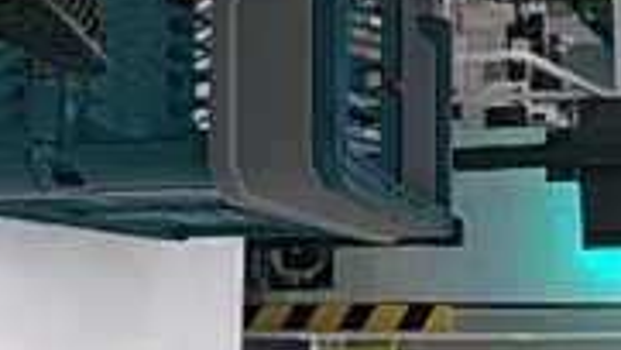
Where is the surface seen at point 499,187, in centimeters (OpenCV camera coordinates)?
(59.3, 3.8, 229.2)

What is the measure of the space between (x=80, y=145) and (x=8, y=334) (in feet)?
0.59

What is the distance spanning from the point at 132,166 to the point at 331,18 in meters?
0.11

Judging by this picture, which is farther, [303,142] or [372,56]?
[372,56]

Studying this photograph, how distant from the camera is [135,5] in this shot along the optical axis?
369 millimetres

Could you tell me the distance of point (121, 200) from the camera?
1.514ft

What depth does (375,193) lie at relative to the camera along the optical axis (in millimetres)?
370

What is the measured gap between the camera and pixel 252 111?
1.060 feet

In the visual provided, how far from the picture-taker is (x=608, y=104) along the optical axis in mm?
1542

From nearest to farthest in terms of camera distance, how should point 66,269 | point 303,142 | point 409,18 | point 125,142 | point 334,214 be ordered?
point 303,142 < point 125,142 < point 334,214 < point 66,269 < point 409,18

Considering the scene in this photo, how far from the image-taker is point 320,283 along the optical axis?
2.41 m

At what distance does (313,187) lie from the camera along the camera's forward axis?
323 mm

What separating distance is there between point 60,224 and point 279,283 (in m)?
1.95

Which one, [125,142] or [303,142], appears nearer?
[303,142]

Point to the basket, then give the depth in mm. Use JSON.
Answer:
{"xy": [265, 46], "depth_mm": 325}

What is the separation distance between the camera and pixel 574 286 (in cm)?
215.9

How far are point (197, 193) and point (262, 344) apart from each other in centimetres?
202.1

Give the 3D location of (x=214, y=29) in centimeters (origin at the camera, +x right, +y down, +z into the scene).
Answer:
(-3.9, -6.1, 33.0)
